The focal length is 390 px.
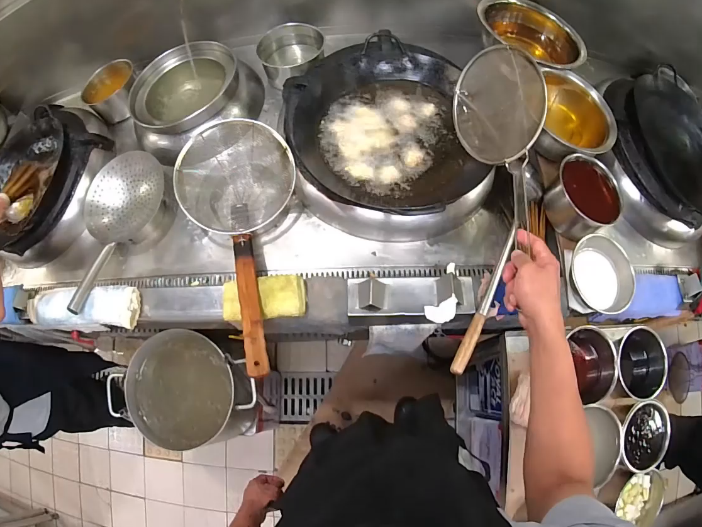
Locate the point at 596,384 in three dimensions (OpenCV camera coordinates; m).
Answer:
(0.527, 0.237, 0.673)

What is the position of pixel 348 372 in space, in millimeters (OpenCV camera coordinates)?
(-7, 416, 1449)

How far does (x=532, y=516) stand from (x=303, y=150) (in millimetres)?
752

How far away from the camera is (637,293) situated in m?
0.747

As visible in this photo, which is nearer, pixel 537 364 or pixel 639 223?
pixel 537 364

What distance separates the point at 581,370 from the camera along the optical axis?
72.9 centimetres

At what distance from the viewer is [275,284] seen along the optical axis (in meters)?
0.742

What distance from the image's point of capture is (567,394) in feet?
1.316

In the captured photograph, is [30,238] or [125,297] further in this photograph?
[30,238]

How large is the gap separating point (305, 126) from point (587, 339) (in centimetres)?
72.0

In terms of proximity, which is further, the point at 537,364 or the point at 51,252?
the point at 51,252

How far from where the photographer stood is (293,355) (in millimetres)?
1444

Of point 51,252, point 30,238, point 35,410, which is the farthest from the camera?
point 51,252

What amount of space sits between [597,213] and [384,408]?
3.274 ft

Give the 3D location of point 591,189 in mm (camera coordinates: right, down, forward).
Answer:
(527, -173, 718)

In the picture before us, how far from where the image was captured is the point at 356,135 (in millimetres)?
814

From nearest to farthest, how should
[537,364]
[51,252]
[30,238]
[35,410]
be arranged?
[537,364], [35,410], [30,238], [51,252]

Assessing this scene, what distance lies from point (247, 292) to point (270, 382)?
0.799 meters

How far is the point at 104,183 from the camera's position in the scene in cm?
86.4

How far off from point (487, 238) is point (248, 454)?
116.9cm

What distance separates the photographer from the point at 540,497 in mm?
356

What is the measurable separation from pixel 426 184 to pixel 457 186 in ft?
0.220

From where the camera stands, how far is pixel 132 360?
87.7cm
